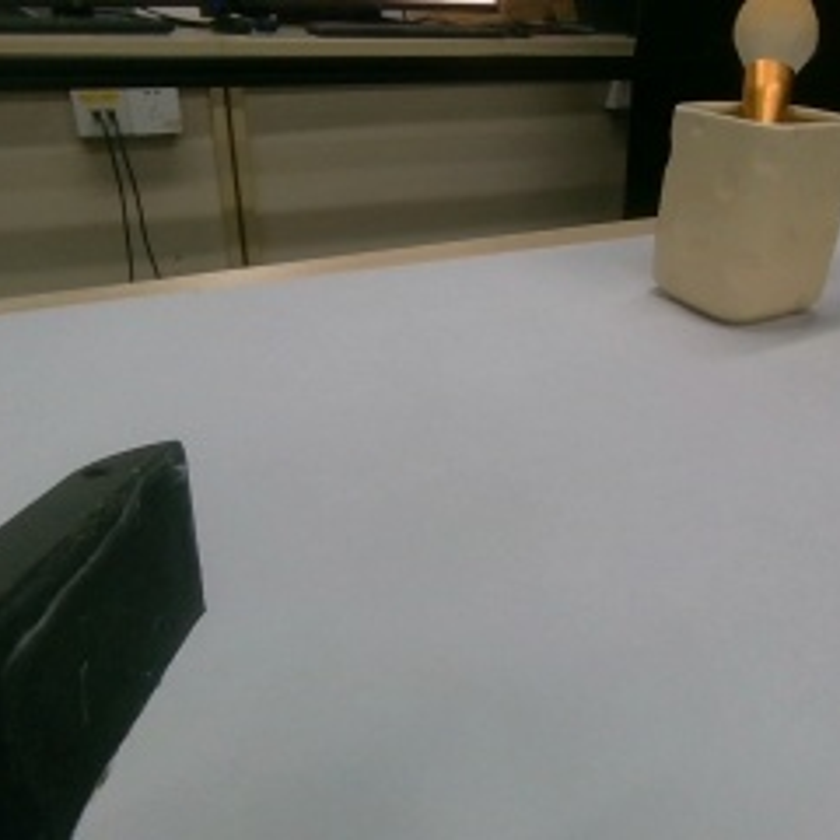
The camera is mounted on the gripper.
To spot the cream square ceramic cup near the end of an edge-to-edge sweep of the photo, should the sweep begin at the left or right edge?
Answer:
Left
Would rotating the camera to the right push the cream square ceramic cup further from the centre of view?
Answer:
No
